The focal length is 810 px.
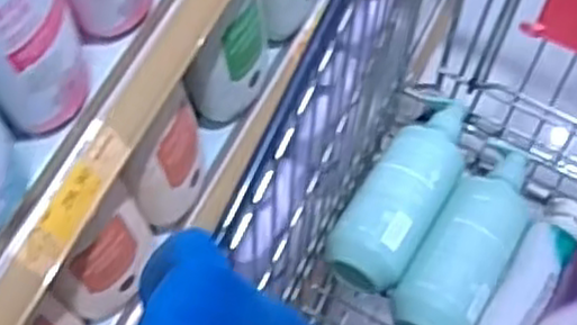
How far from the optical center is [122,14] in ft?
1.799

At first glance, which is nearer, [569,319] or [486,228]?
[569,319]

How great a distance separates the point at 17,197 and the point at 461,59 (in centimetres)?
52.3

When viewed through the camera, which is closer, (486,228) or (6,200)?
(6,200)

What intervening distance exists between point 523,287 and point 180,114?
1.168 ft

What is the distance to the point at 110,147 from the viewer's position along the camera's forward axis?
1.870ft

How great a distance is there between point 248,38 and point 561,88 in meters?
0.325

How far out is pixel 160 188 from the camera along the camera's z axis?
73.9 cm

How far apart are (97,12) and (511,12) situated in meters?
0.446

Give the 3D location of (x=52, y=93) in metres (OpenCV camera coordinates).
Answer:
(-0.150, -0.044, 0.512)

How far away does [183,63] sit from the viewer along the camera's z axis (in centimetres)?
61.4

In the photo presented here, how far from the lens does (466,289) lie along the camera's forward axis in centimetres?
74.2

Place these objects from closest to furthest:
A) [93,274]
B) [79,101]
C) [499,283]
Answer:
1. [79,101]
2. [93,274]
3. [499,283]

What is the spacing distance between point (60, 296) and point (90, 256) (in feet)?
0.154

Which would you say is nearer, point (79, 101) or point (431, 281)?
point (79, 101)

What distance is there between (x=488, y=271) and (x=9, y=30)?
50.5cm

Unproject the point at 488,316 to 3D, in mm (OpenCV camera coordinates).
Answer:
(185, 142, 747)

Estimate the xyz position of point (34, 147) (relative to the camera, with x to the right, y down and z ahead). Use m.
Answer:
(-0.173, -0.010, 0.549)

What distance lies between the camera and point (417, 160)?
0.814m

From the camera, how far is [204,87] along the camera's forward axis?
30.94 inches

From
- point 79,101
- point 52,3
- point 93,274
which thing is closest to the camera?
point 52,3

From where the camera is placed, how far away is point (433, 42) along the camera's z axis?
864 mm

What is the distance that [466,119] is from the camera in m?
0.902
